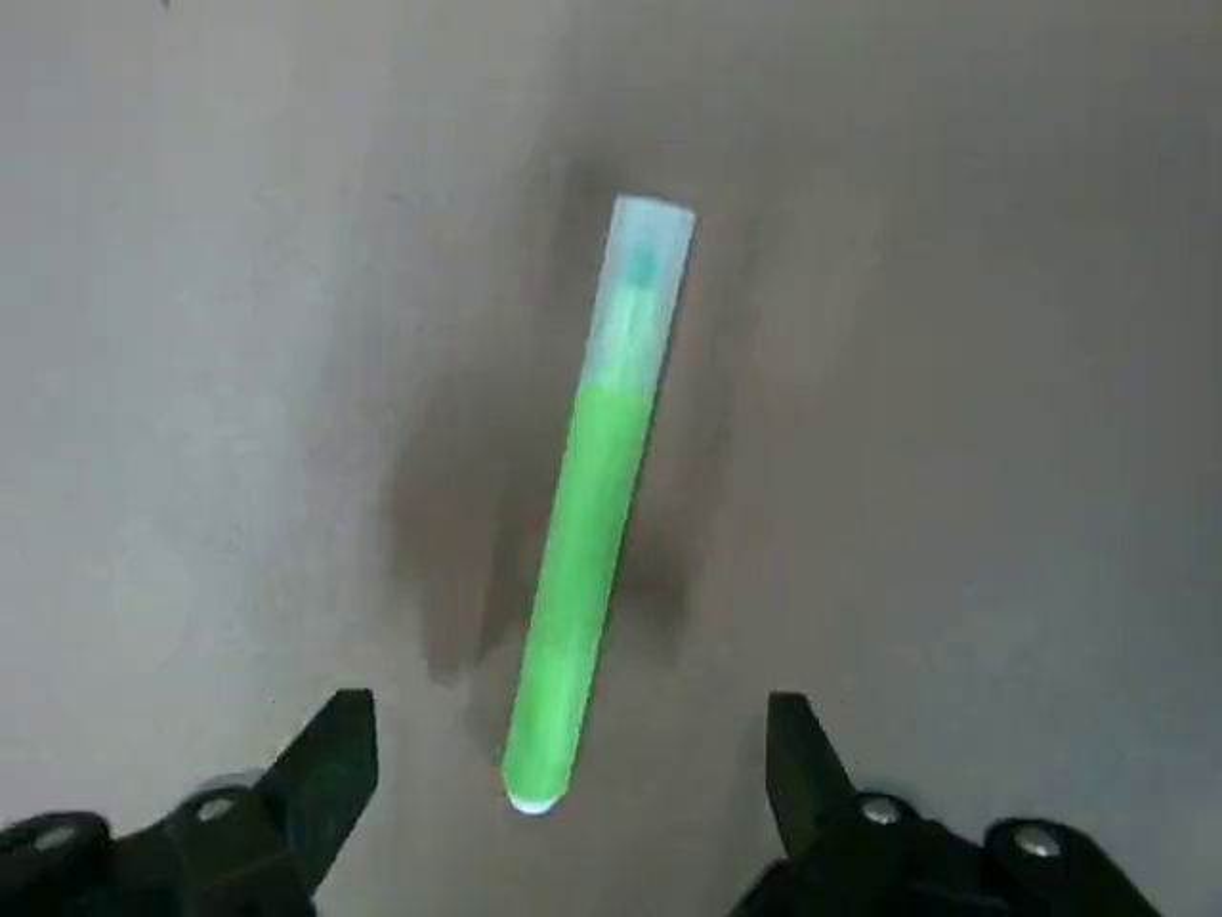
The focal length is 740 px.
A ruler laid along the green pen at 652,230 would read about 5.2 inches.
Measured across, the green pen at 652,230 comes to 0.6 inches.
